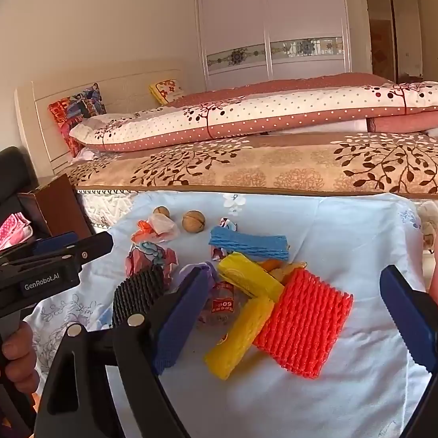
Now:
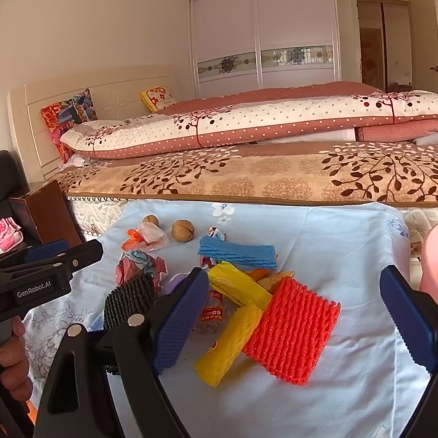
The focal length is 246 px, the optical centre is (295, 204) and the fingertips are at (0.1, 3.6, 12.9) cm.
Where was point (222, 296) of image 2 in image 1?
[234, 287]
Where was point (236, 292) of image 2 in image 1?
[248, 283]
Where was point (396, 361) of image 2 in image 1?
[408, 354]
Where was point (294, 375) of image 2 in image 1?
[305, 368]
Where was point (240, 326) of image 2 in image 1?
[252, 318]
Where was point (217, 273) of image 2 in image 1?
[228, 264]
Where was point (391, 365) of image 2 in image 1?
[403, 359]
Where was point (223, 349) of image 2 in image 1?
[234, 341]
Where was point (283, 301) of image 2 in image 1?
[295, 292]
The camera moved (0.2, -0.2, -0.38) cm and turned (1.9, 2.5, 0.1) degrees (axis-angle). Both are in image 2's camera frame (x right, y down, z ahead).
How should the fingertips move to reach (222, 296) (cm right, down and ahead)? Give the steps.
Match in image 1: (234, 287)
Lens distortion: too large to triangulate
Estimated depth ≈ 23.5 cm
Right of the camera ≈ -7.5 cm
Down from the camera ≈ 9.6 cm
From the fingertips = (right, down, depth) - fingertips = (-7.5, 9.6, 23.5) - (0.1, 3.6, 12.9) = (-7.6, 6.0, 10.6) cm
Between the fingers? no
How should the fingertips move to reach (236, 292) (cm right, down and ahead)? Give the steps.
Match in image 1: (248, 283)
Lens distortion: small
Without the rotation = (248, 283) rotated by (-1.9, -2.5, -0.1) degrees = (236, 293)
Disparity in y = 293 - 292 = 1 px, too small to triangulate
Estimated depth ≈ 22.7 cm
Right of the camera ≈ -5.8 cm
Down from the camera ≈ 8.8 cm
From the fingertips = (right, down, depth) - fingertips = (-5.8, 8.8, 22.7) - (0.1, 3.6, 12.9) = (-5.9, 5.2, 9.8) cm
Between the fingers? no
